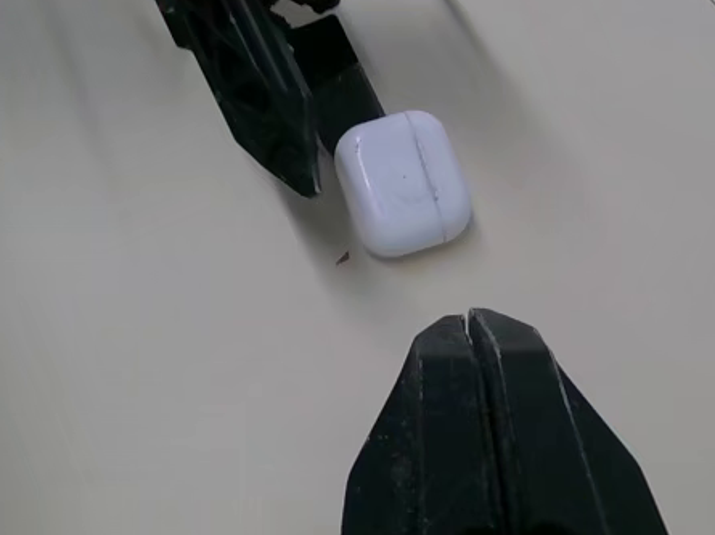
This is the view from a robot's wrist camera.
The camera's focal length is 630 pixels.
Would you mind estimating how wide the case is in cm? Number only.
4
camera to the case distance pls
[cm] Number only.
23
